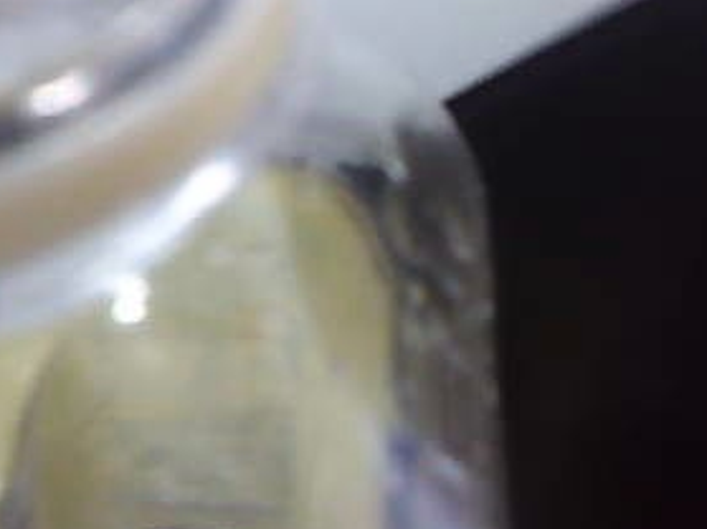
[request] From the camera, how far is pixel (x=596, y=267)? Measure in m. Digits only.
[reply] 0.208
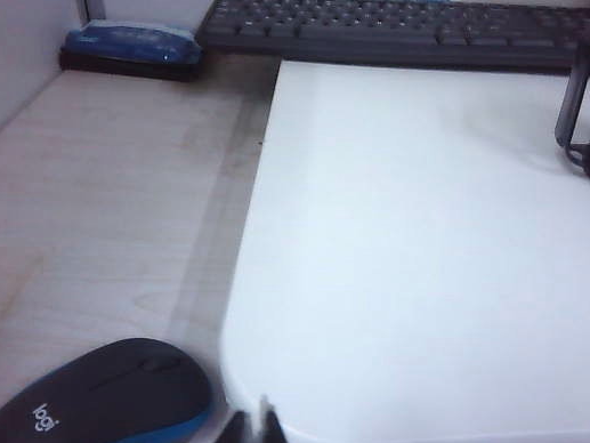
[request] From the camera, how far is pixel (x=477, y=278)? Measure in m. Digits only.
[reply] 0.234
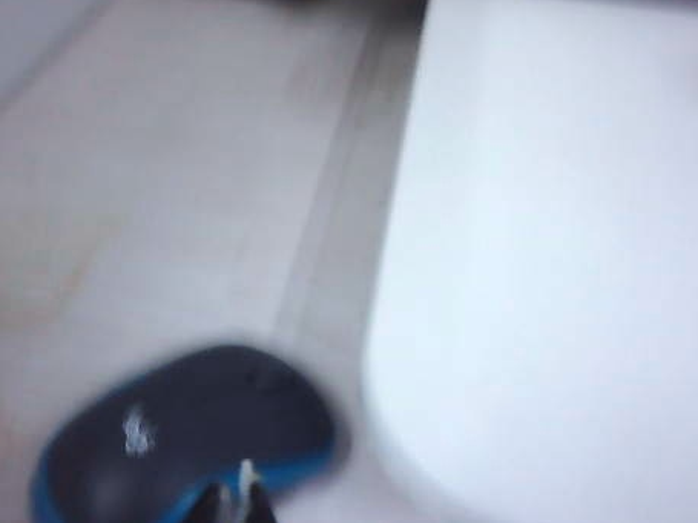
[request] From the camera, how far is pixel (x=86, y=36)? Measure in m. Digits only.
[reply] 0.435
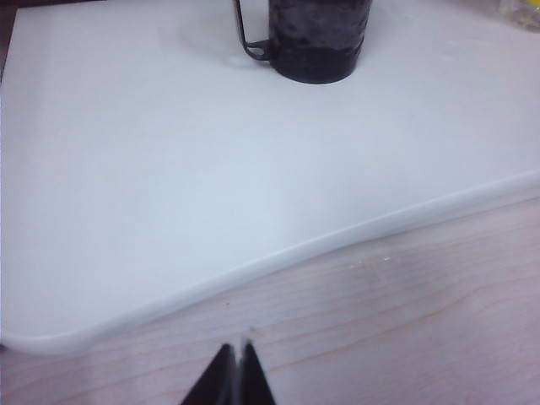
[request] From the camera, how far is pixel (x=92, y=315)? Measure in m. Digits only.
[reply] 0.172
